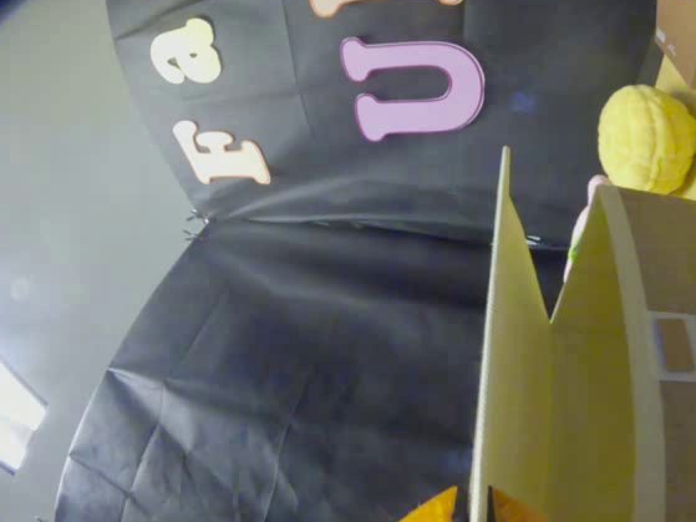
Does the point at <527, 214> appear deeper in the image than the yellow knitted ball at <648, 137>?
yes
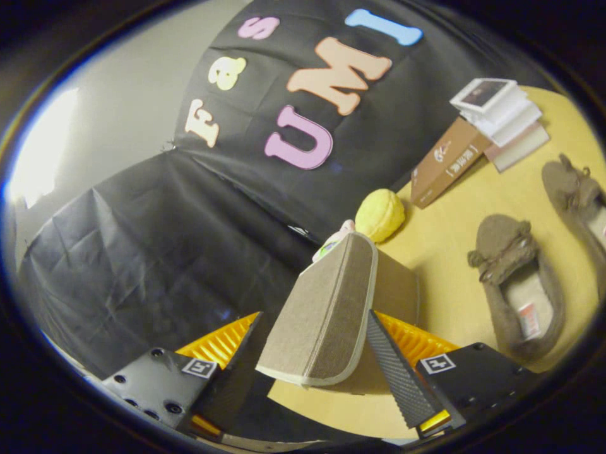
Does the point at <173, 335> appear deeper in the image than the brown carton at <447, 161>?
yes
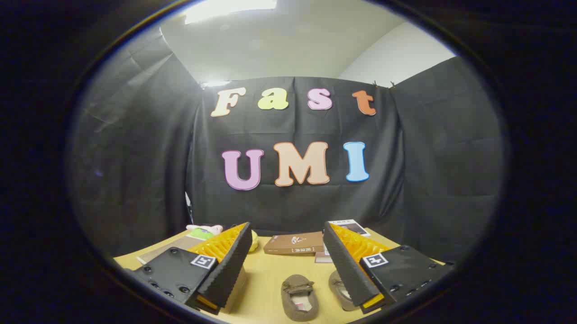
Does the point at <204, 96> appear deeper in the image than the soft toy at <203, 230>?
yes
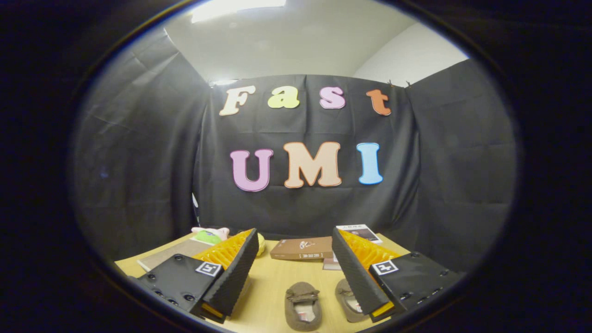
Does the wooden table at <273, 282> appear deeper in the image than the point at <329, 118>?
no
